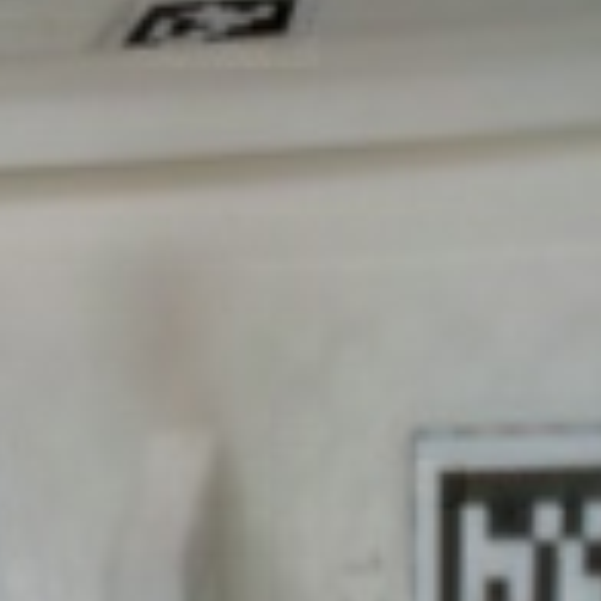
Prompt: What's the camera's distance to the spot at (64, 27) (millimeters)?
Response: 120

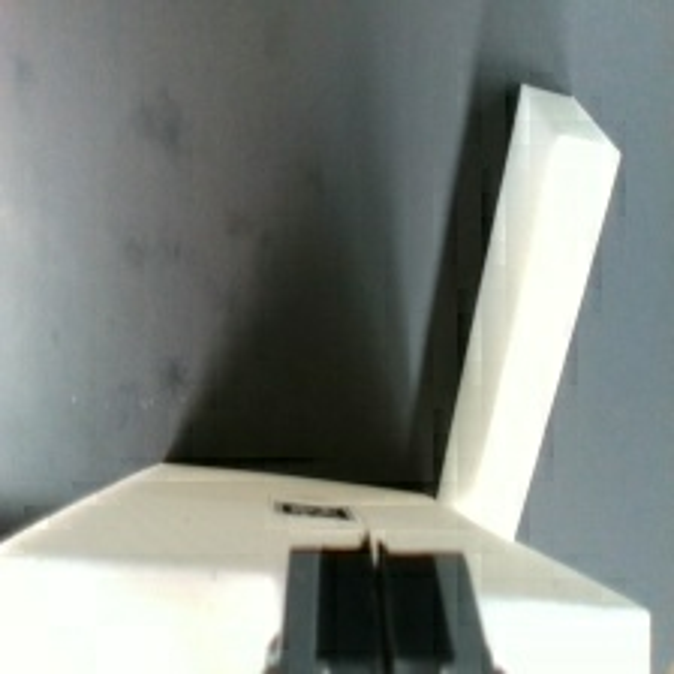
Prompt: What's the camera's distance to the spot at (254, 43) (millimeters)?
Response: 157

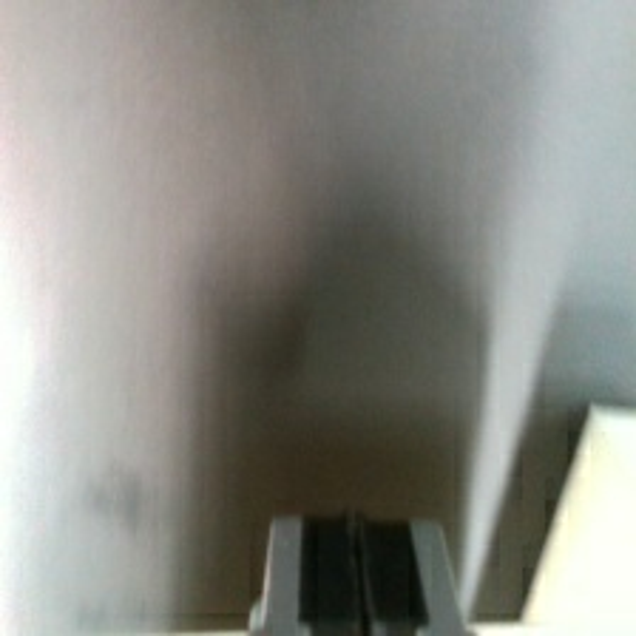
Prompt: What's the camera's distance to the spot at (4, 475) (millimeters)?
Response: 109

